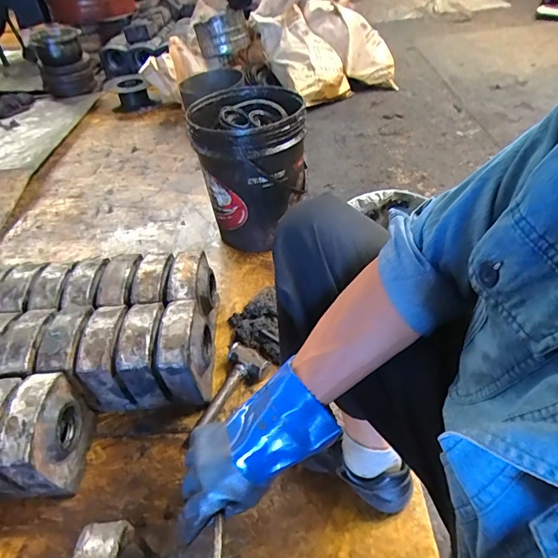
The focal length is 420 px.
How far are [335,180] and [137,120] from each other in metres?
1.552

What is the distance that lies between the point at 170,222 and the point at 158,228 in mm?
44

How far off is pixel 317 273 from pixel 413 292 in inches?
5.46

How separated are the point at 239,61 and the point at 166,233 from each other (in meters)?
1.749

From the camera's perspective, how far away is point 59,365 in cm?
77.7

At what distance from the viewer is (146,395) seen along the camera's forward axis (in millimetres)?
837

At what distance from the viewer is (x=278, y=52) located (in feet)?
7.648

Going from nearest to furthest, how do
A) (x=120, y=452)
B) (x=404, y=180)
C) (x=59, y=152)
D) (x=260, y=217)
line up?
(x=120, y=452) → (x=260, y=217) → (x=404, y=180) → (x=59, y=152)

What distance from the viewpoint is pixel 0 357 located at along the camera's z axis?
799 millimetres

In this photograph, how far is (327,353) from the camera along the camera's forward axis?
45.0 centimetres

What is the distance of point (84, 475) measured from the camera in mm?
801

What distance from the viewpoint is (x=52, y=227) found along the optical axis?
58.02 inches

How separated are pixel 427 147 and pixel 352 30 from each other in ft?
3.255

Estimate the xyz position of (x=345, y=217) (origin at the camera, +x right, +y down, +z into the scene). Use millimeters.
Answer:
(85, -78, 530)

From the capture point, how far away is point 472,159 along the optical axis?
5.266 ft

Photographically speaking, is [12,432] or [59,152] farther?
[59,152]

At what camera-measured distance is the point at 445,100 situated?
6.819 feet

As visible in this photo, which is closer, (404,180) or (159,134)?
(404,180)

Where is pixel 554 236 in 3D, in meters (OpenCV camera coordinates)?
(0.174, -0.027, 0.264)

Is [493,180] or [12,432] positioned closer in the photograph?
[493,180]

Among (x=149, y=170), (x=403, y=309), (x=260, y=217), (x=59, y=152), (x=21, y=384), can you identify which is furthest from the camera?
(x=59, y=152)

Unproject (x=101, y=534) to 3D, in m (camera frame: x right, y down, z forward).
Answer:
(-0.241, 0.347, 0.566)

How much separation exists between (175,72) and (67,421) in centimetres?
230.1
